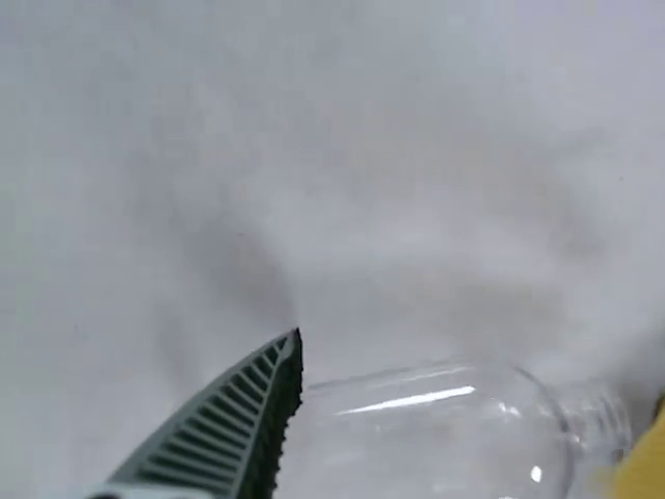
Distance from camera: which is greater, point (211,458) or point (588,315)?

point (588,315)

Depth ordering question: point (650,379) in front of point (201,217) relative to the camera? Yes or no?

no

Please determine how far apart point (201,217) and point (588,315) are.

11.4 centimetres

Estimate the distance from the camera to point (395,89).

11.4 centimetres

Estimate depth: point (53,305).

13.3 centimetres

Measure the straight-line distance from point (650,379) to point (229,232).

13.8 centimetres

